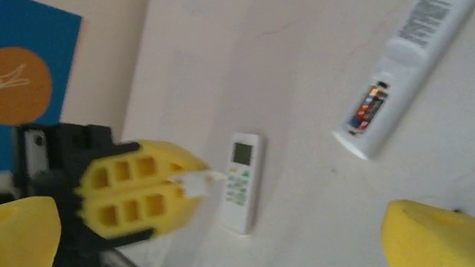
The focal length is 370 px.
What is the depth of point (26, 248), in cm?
8.0
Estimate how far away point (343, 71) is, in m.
0.414
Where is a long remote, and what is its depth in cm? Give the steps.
Position in the image: (405, 67)
Edge pixels: (383, 51), (426, 79)
Size in pixels = √((426 - 383)² + (79 - 51)²) = 51 px
Real size ≈ 4.6 cm
Distance from the camera = focal length × real size / size in pixels = 370 × 4.6 / 51 = 33.4 cm
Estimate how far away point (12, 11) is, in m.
0.748
